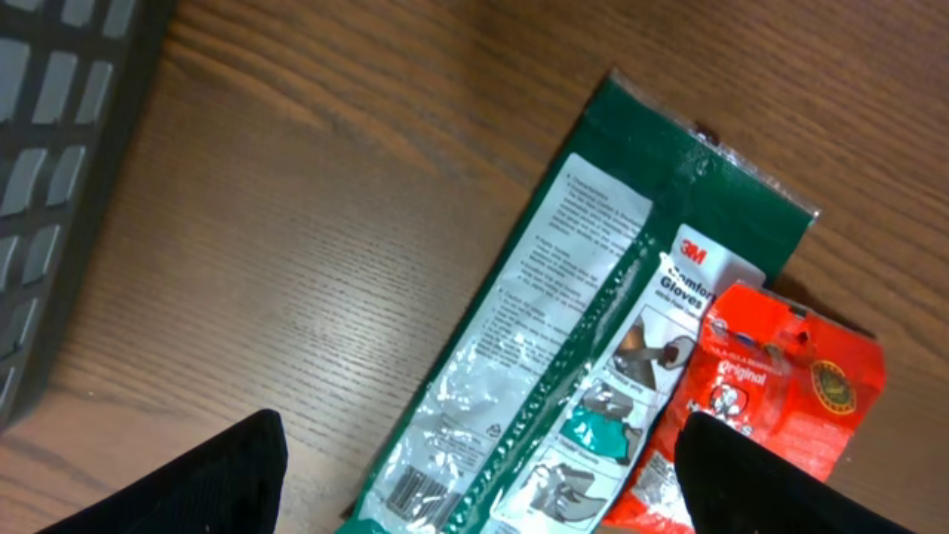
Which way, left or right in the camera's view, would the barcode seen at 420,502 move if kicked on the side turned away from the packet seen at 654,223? right
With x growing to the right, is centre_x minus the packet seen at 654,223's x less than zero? yes
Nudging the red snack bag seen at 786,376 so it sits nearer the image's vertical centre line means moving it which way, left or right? left
